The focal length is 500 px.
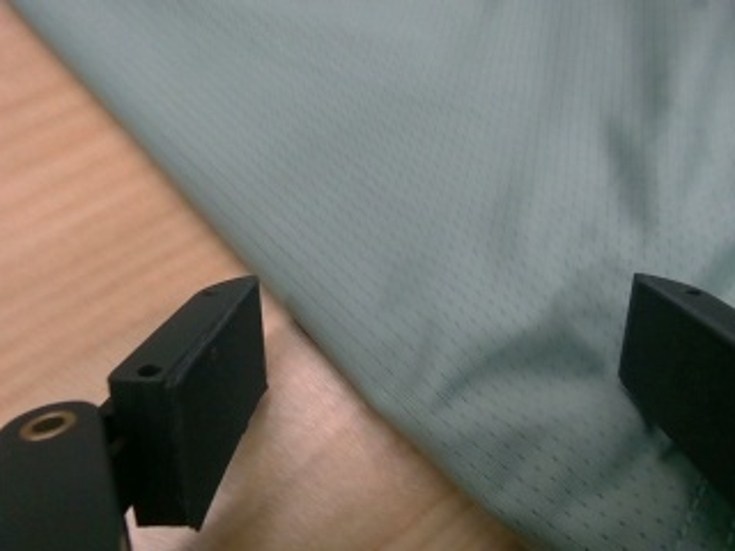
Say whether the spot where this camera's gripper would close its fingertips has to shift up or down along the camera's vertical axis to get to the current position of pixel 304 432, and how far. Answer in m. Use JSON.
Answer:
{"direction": "down", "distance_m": 0.025}

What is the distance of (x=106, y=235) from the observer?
0.12m

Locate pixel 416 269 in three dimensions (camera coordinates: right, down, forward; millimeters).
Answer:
(10, -1, 102)

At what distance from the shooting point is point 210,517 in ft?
0.31

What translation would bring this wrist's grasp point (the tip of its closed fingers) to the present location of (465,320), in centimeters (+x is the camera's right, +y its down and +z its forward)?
(0.4, 0.2, -1.6)

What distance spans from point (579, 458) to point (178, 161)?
0.371ft

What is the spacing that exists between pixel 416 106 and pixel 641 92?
68mm

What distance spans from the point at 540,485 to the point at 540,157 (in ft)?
0.26

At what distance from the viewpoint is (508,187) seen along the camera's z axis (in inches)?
4.66

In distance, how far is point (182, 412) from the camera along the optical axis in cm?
6.0

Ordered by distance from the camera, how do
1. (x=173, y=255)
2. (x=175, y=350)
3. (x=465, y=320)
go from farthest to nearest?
(x=173, y=255) → (x=465, y=320) → (x=175, y=350)

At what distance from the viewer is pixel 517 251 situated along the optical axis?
4.20 inches

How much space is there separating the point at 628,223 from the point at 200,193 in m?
0.10

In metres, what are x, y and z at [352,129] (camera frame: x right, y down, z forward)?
(-0.004, -0.038, 0.130)

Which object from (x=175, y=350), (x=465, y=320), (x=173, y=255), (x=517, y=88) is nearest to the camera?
(x=175, y=350)

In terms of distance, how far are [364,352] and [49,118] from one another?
107mm

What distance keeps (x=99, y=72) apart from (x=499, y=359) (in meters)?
0.13

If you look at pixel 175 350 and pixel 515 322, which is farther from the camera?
pixel 515 322

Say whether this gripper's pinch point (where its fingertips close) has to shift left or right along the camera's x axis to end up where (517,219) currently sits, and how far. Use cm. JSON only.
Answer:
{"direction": "right", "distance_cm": 1.9}

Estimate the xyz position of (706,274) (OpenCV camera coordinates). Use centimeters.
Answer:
(7.5, 0.0, 10.6)

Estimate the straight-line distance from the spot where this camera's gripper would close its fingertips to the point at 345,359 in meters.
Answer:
0.02

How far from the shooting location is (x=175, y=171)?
0.13 m

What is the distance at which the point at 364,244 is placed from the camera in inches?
4.17

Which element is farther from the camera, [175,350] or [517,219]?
[517,219]

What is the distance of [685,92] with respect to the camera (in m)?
0.14

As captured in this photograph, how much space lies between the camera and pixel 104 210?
12.2 centimetres

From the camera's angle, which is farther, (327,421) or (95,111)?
(95,111)
